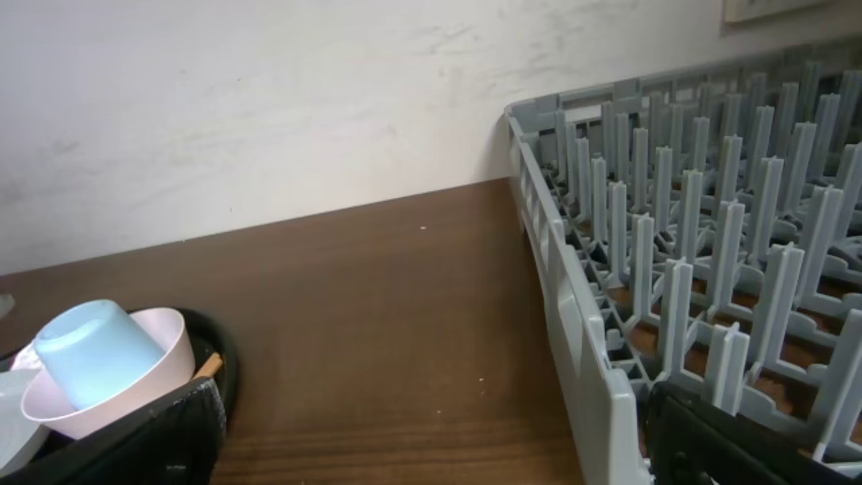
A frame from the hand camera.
Prompt: Does reaching the cup at pixel (97, 350) mean moving the hand left or right?
Response: Left, I think.

Prompt: To point my fingers straight at the bowl at pixel (49, 410), up or down in my image?
Response: Down, toward the bowl at pixel (49, 410).

Prompt: Range to the bowl at pixel (49, 410)?
Response: Close to 32.4cm.

Prompt: What is the forward (approach-axis) distance from the jaw tips to the cup at pixel (97, 350)?
Response: Close to 18.7cm.

